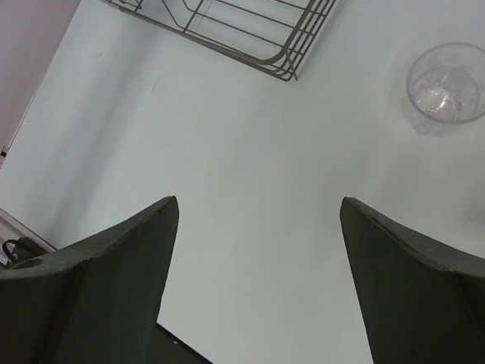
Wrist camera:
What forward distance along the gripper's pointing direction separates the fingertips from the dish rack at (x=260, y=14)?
Depth-wise, along the approach, the dish rack lies in front of the fingers by 39.6 cm.

